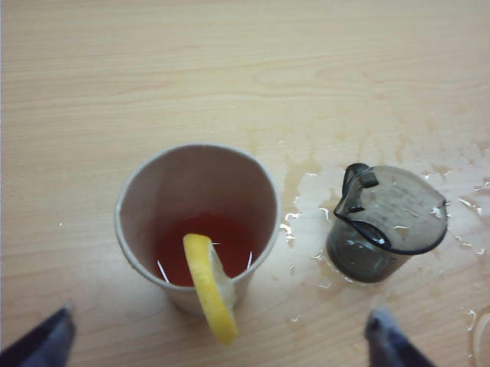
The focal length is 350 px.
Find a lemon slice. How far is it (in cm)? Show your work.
Pixel: (210, 287)
Edge pixels: (195, 234), (234, 340)
Apparent size = sqrt((234 - 195)**2 + (340 - 234)**2) = 113 px
Actual size ~ 4.1 cm
Depth = focal length * actual size / apparent size = 350 * 4.1 / 113 = 12.7 cm
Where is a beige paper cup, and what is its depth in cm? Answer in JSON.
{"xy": [145, 192], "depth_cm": 17.0}
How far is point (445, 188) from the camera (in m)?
0.286
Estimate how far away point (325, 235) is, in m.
0.255
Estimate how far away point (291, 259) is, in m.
0.242
